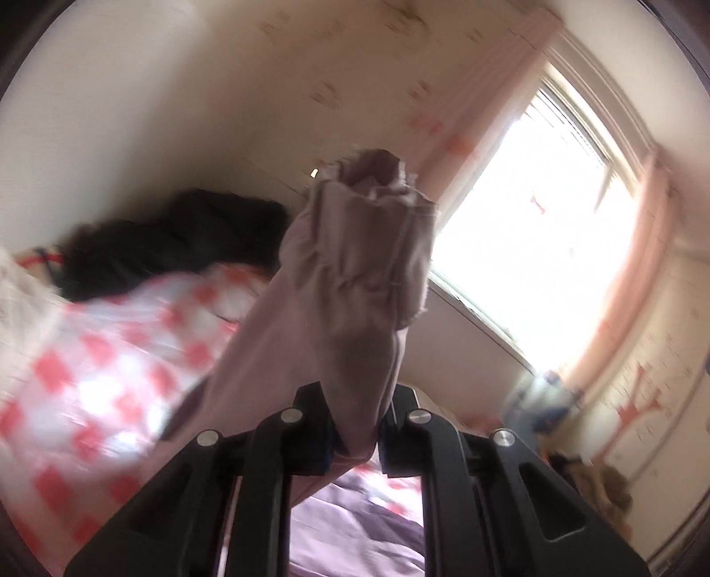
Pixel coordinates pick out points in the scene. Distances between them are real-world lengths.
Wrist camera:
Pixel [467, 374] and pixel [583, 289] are 80.0cm apart.
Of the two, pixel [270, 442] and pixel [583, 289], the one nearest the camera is pixel [270, 442].
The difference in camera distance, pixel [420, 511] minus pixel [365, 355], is 47.4cm.
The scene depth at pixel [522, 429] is 107.9cm.
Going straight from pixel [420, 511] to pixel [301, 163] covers 119.7cm.
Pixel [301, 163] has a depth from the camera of 92.0cm.
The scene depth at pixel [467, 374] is 111.1cm.
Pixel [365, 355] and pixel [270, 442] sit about 3.7cm from each other.
